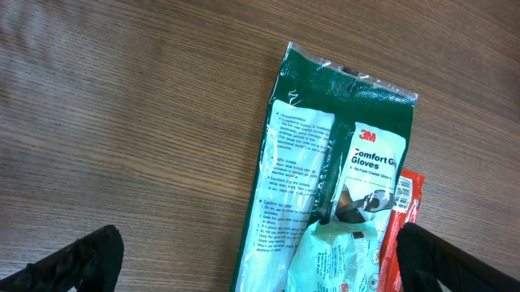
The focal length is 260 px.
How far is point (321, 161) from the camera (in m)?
0.210
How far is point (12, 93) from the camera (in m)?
0.169
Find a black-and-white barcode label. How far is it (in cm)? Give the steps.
Position in the image: (403, 189)
Edges: (400, 212), (406, 177)
Apparent span = sqrt((406 - 400)^2 + (212 - 177)^2) = 36 px
Real span: about 3.2 cm
Distance = focal length * real span / apparent span = 260 * 3.2 / 36 = 23.1 cm
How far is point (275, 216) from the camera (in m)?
0.200
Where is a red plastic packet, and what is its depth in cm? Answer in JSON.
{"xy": [405, 210], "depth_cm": 23.8}
